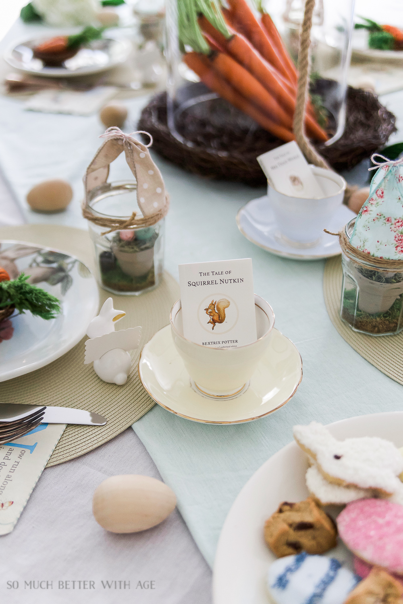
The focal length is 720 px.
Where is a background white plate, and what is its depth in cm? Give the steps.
Pixel: (74, 65)
Opposite edges: (5, 60), (127, 55)
Apparent span = √((127 − 5)² + (60 − 55)²) = 122 px
True span ≈ 20.4 cm
Distance from the camera = focal length × true span ÷ apparent span = 720 × 20.4 ÷ 122 = 120.4 cm
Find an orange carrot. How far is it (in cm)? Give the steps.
Pixel: (258, 71)
Opposite edges: (202, 17), (327, 139)
Apparent span = √((327 − 202)² + (139 − 17)²) = 175 px
True span ≈ 21.2 cm
Distance from the camera = focal length × true span ÷ apparent span = 720 × 21.2 ÷ 175 = 87.2 cm
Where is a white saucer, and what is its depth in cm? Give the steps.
Pixel: (207, 410)
Opposite edges: (141, 379), (299, 384)
Apparent span = √((299 − 141)² + (384 − 379)²) = 158 px
True span ≈ 13.0 cm
Distance from the camera = focal length × true span ÷ apparent span = 720 × 13.0 ÷ 158 = 59.2 cm
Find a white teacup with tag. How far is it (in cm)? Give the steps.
Pixel: (223, 361)
Opposite edges: (187, 369), (271, 334)
Apparent span = √((271 − 187)² + (369 − 334)²) = 91 px
True span ≈ 7.1 cm
Distance from the camera = focal length × true span ÷ apparent span = 720 × 7.1 ÷ 91 = 56.2 cm
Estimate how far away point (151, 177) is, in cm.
66.8
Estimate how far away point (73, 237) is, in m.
0.81
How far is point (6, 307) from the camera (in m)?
0.63
